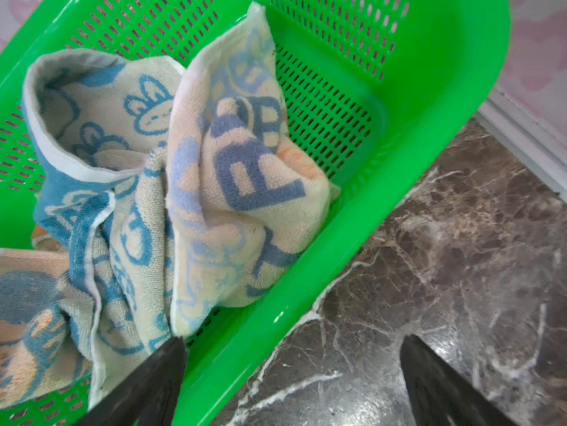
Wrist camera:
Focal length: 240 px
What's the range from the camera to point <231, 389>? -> 0.109 m from the camera.
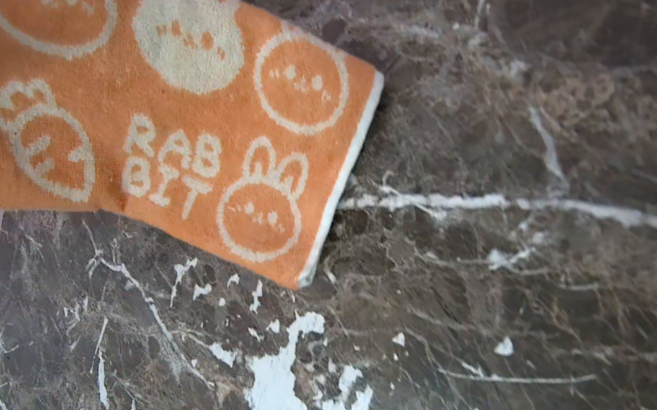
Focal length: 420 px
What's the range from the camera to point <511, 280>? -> 0.189 m from the camera.
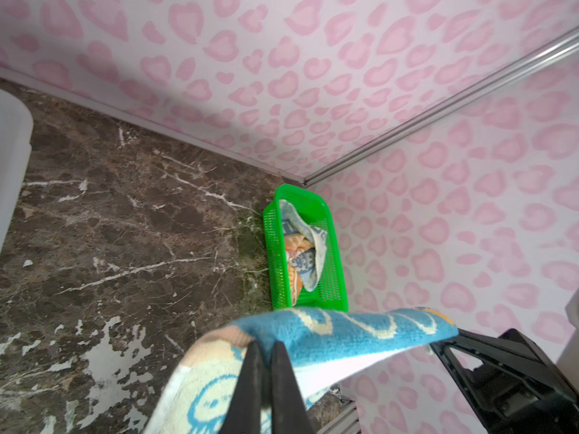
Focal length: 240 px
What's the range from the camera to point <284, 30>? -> 0.443 m from the camera.
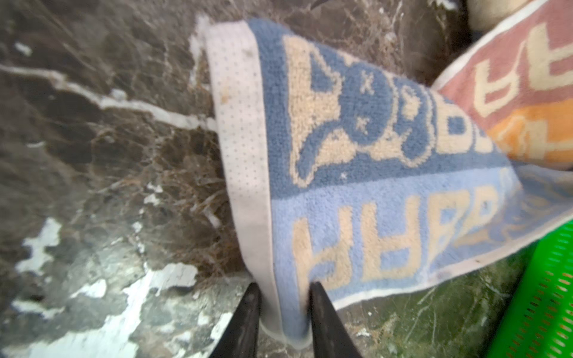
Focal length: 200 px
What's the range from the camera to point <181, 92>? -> 0.084 m from the camera.
